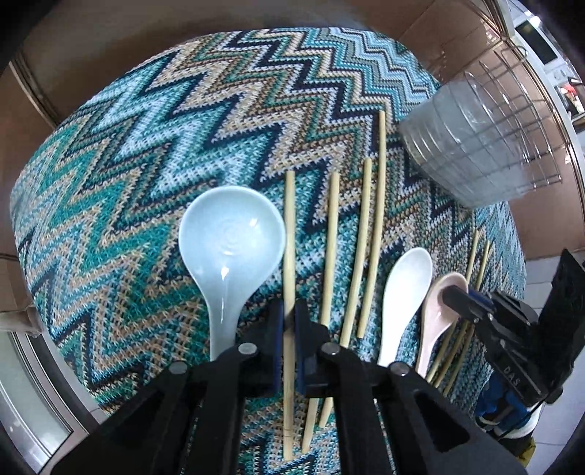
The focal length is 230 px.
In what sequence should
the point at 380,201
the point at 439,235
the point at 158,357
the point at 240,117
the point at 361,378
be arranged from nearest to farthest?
the point at 361,378 < the point at 158,357 < the point at 240,117 < the point at 380,201 < the point at 439,235

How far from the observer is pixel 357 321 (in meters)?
0.134

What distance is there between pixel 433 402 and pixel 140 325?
13.4cm

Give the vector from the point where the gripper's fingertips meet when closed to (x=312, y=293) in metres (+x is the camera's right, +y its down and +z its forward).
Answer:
(0.013, -0.007, -0.003)

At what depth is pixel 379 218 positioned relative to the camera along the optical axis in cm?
14.6

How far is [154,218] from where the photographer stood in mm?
106

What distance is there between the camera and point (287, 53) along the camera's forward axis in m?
0.154

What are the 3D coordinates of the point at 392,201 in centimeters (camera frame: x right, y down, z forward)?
(7.9, -3.4, 15.8)

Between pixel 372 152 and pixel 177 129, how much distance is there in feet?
0.472

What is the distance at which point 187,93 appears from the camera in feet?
0.394

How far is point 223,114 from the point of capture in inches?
4.98

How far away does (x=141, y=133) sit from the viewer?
107mm

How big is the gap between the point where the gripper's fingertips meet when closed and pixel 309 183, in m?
0.075

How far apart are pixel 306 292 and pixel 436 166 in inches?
6.13

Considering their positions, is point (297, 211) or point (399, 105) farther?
point (399, 105)

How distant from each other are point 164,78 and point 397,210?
208 mm

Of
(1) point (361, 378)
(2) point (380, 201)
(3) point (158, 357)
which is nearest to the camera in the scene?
(1) point (361, 378)

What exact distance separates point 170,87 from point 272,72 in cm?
8.3

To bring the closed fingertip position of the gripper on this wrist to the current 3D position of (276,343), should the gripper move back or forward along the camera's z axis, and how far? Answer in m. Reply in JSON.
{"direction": "back", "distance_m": 0.047}

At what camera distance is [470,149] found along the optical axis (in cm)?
11.9

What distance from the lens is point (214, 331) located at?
0.102 metres

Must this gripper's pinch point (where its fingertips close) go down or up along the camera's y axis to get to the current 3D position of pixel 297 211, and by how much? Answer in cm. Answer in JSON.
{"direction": "up", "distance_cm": 5.5}

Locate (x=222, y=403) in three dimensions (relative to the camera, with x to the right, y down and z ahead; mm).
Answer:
(-19, 45, 51)

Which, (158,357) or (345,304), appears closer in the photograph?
(158,357)

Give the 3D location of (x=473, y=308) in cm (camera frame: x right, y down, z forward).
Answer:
(14.3, 4.9, 12.6)

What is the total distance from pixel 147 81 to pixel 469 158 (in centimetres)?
25.9

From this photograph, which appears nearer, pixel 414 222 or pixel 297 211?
pixel 297 211
